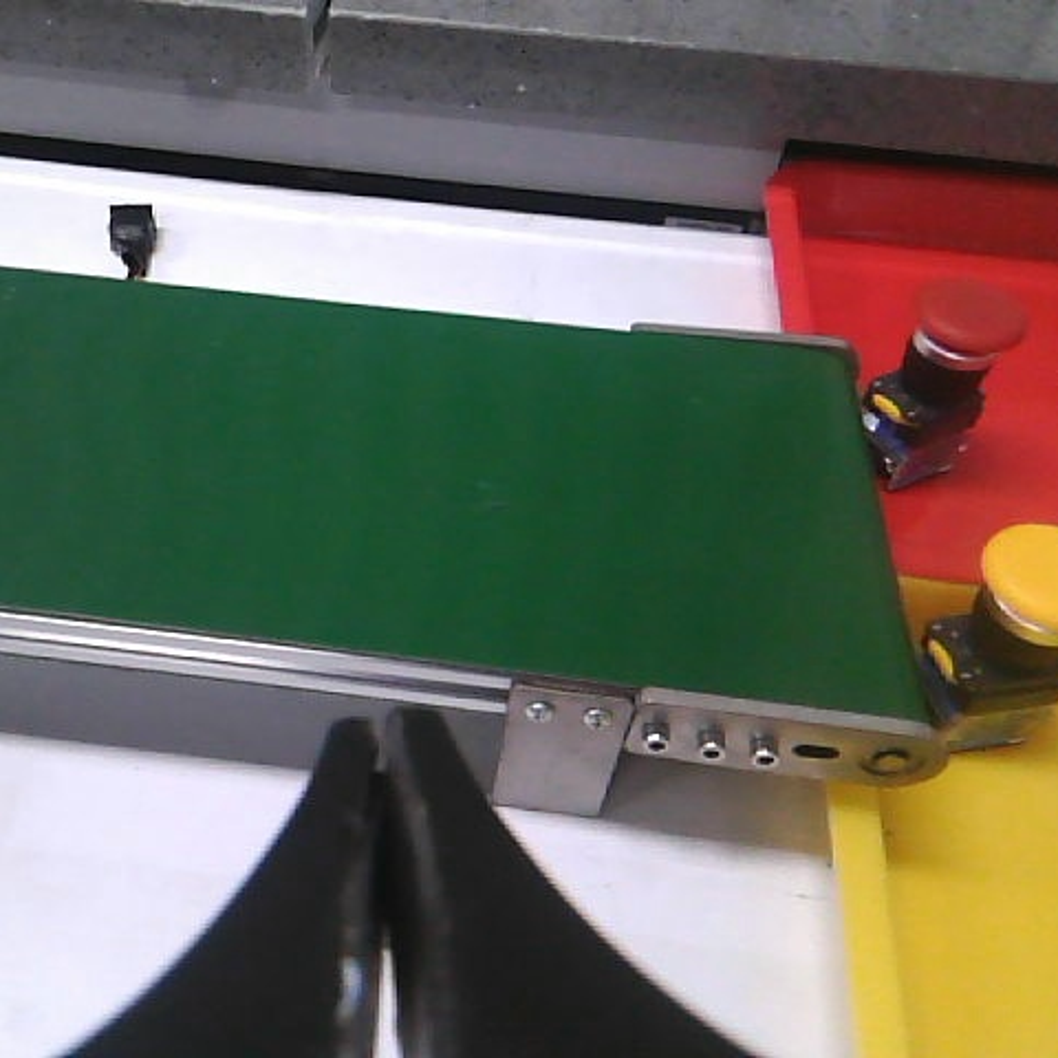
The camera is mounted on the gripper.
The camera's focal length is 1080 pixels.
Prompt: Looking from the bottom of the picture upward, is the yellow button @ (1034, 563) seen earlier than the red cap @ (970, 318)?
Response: Yes.

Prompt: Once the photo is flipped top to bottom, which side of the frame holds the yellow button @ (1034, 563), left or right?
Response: Right.

